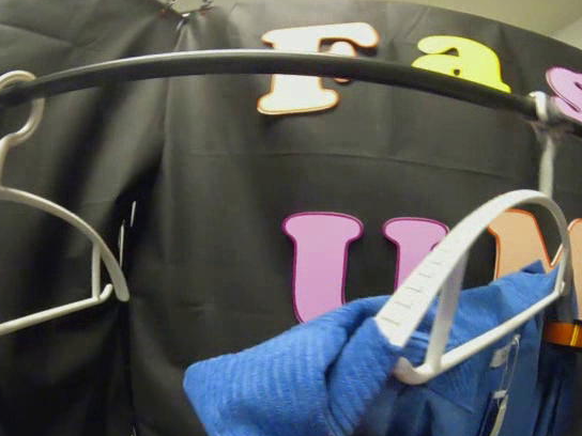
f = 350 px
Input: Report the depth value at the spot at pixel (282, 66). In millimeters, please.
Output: 173 mm.
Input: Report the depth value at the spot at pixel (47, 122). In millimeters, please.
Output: 484 mm.
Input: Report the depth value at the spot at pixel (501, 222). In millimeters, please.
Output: 557 mm.
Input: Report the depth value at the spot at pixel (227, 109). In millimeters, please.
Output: 734 mm.
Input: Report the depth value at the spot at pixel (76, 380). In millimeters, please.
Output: 484 mm.
